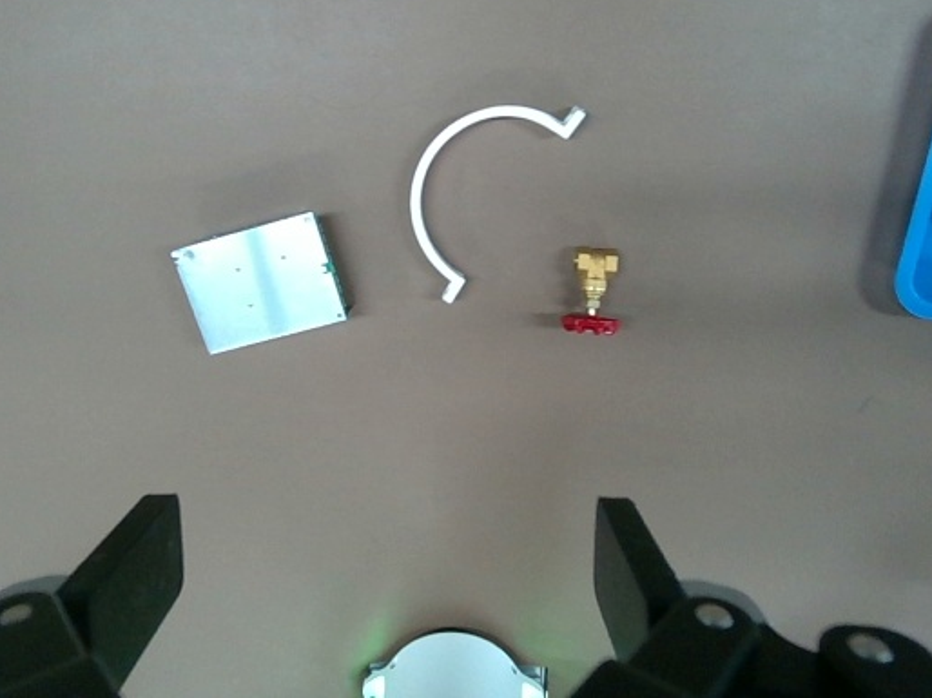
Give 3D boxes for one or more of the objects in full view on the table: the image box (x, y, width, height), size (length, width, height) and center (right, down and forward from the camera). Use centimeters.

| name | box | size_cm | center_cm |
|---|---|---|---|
| white curved plastic part | [410, 105, 177, 198] | [19.4, 9.3, 2.4] | [0.6, -14.5, 59.2] |

